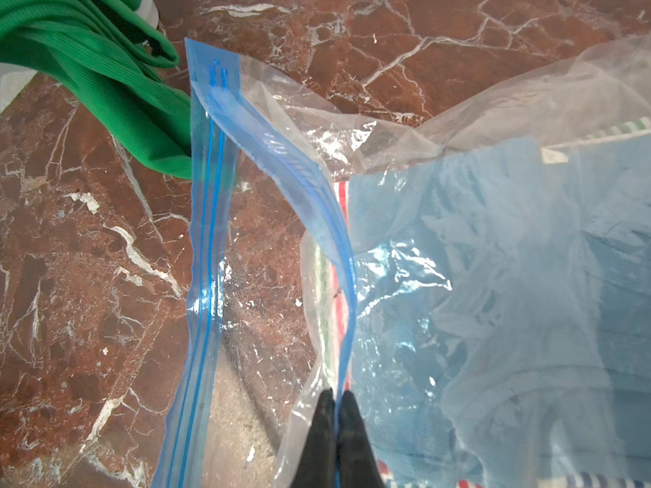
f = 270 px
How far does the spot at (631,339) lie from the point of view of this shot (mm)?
156 mm.
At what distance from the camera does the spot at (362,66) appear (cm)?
29.0 cm.
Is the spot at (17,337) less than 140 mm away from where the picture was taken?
Nope.
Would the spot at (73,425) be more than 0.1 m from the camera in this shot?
Yep.
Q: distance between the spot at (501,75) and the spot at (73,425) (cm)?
49.5 cm.
